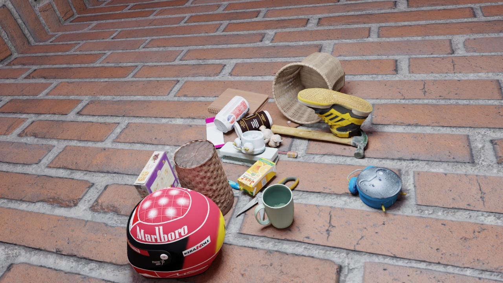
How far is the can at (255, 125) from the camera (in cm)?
131.6
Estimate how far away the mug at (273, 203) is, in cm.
97.8
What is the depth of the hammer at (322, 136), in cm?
123.0
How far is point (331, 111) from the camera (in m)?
1.123
